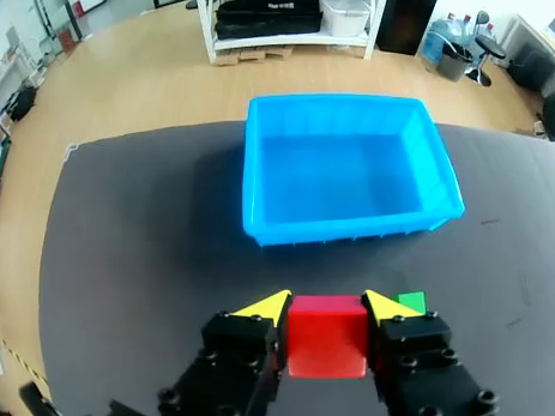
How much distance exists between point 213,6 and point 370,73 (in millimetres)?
1212

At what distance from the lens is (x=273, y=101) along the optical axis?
0.920 feet

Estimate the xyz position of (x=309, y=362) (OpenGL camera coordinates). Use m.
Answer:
(0.011, -0.067, -0.093)

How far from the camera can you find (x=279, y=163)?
322 millimetres

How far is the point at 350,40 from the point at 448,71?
789 mm

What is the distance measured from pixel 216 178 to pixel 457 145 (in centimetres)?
37.6

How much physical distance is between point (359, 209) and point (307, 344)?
22.3 cm

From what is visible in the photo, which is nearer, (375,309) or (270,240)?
(375,309)

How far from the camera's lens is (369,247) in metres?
0.276

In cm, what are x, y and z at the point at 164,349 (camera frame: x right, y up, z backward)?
(-13.9, -16.2, -24.0)

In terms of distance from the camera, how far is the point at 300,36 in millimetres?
1389

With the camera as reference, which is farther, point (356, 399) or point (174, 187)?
point (174, 187)

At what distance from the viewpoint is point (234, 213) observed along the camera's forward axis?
30.6 centimetres

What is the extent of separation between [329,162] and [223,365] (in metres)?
0.287

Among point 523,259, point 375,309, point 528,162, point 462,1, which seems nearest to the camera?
point 375,309

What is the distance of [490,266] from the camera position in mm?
245

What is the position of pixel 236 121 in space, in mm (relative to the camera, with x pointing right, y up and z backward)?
(-66, 130, -367)

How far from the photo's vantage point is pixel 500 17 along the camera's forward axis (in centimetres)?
104.4

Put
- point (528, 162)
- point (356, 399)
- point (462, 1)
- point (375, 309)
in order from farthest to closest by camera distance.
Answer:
point (462, 1) > point (528, 162) > point (356, 399) > point (375, 309)

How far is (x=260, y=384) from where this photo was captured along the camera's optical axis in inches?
2.43

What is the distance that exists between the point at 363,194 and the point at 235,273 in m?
0.181

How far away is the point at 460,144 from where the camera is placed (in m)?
0.325

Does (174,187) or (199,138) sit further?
(199,138)
